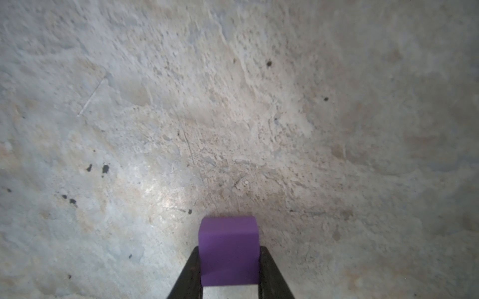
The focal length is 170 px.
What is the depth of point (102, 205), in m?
0.094
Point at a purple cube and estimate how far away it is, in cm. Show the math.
Pixel: (228, 236)
Edge pixels: (199, 252), (259, 250)
Span in pixels = sqrt((259 - 199)^2 + (252 - 250)^2) = 60 px
True span ≈ 3.0 cm
Depth = focal length * true span / span in pixels = 170 * 3.0 / 60 = 8.5 cm
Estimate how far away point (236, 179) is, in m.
0.092
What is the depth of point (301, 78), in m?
0.084
